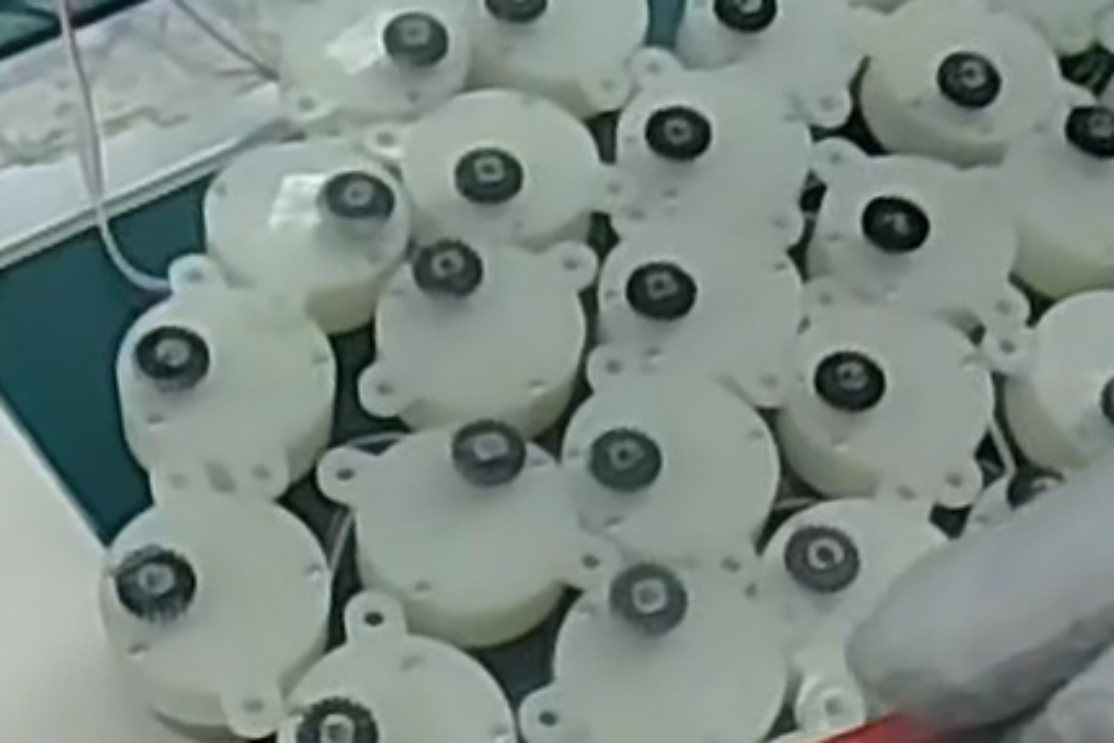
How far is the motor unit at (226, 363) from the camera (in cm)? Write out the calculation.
Edges: (206, 259), (208, 488)
Actual span: about 3.5 cm
Apparent span = sqrt((208 - 206)^2 + (488 - 259)^2) = 229 px
Focal length: about 2010 px
Depth = focal length * actual span / apparent span = 2010 * 3.5 / 229 = 30.7 cm
